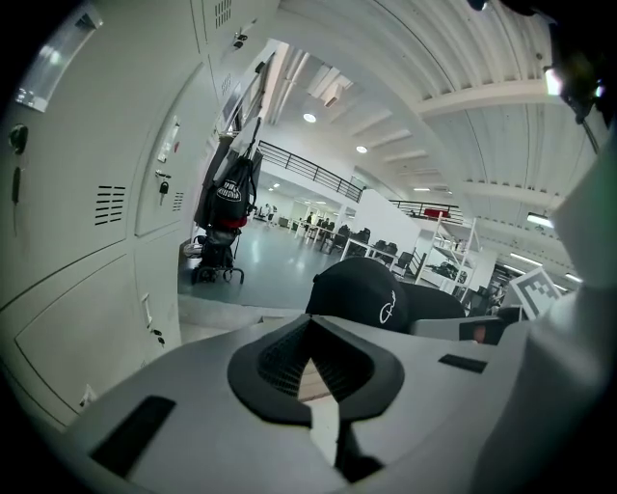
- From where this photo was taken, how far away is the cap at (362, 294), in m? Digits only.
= 0.179
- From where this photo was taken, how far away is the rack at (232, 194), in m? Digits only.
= 0.858
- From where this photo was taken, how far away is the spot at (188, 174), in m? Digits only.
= 0.382
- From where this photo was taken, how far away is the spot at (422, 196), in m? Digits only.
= 7.381
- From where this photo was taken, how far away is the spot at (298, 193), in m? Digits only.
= 7.327
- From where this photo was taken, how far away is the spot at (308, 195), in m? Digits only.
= 7.379
